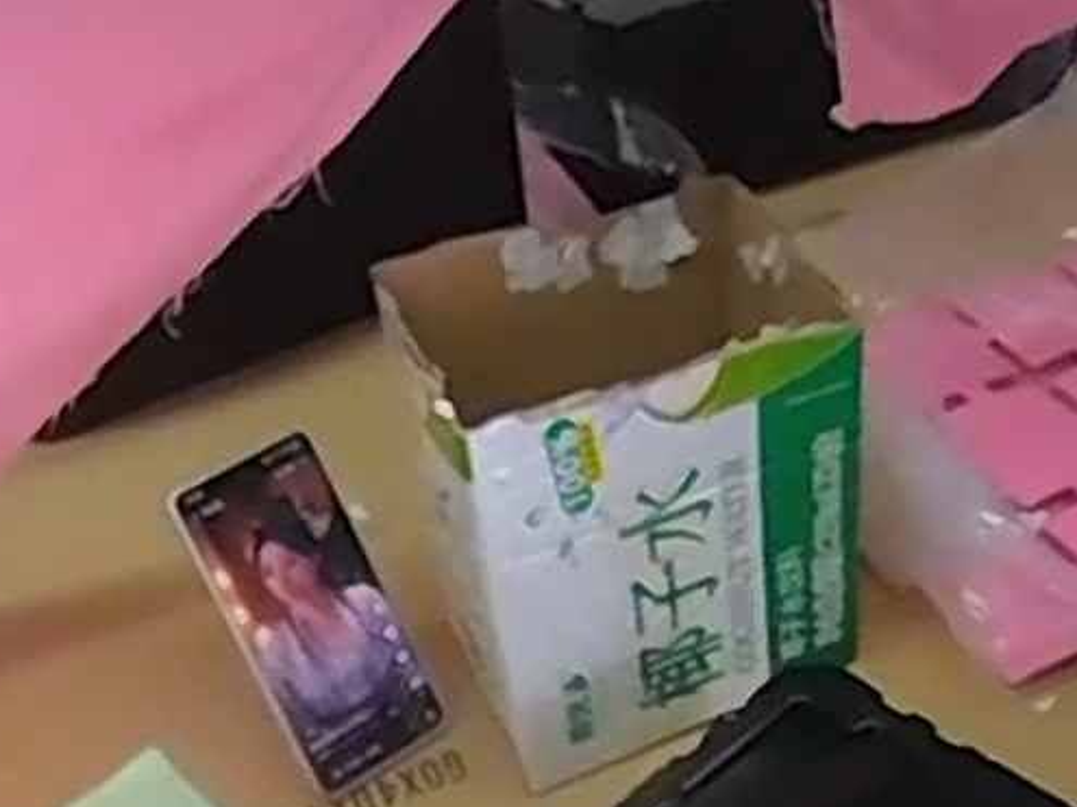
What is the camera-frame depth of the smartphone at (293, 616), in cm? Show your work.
Opposite edges: (233, 464), (385, 769)
Real size parallel to the image plane ≈ 16.3 cm
Size in the image = √((385 − 233)² + (769 − 464)²) = 341 px
Focal length ≈ 1660 px
Depth = focal length × real size ÷ size in the image = 1660 × 16.3 ÷ 341 = 79.3 cm
